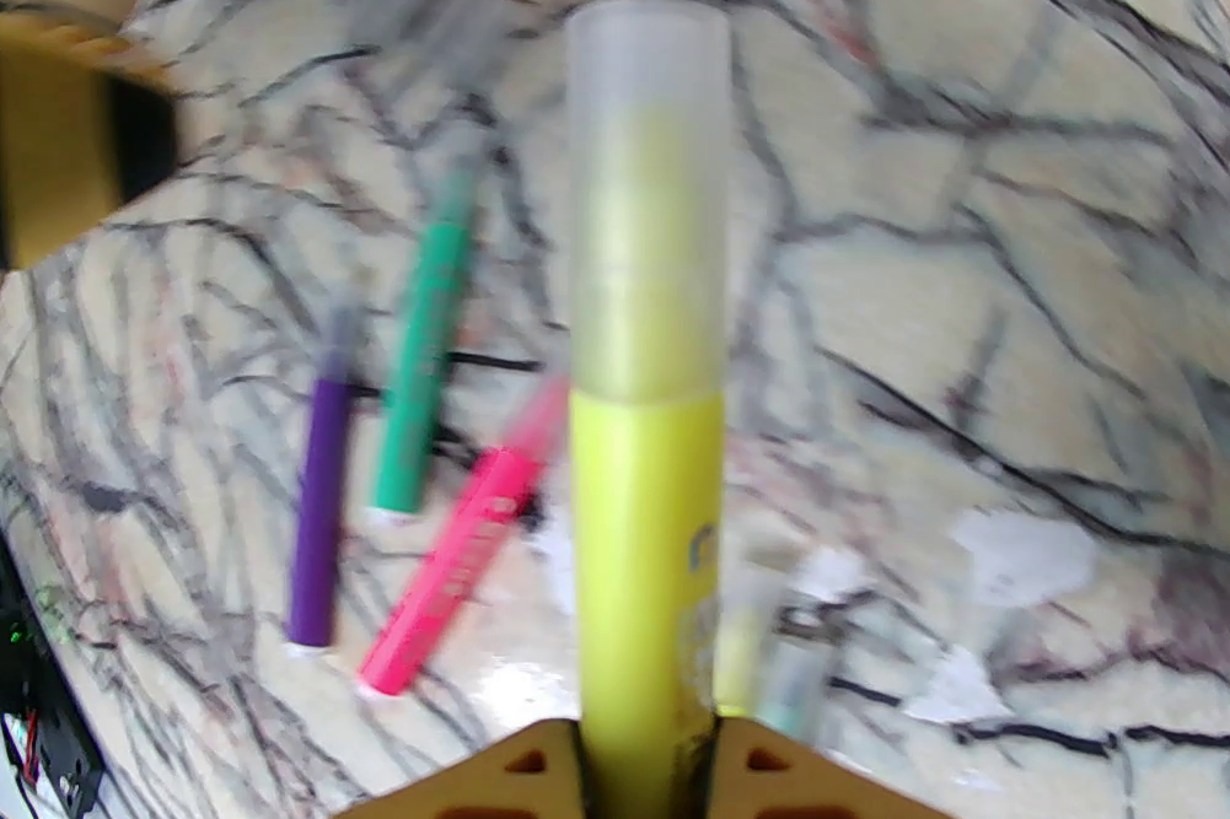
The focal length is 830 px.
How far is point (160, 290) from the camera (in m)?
0.34
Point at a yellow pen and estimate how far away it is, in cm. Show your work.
Location: (648, 63)
Edges: (571, 452), (721, 451)
Apparent size = √((721 − 571)² + (452 − 451)²) = 150 px
Actual size ≈ 1.4 cm
Depth = focal length × actual size ÷ apparent size = 830 × 1.4 ÷ 150 = 7.7 cm
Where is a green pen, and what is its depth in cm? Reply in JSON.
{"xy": [446, 241], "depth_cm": 25.8}
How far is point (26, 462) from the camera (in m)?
0.38
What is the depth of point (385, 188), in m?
0.29
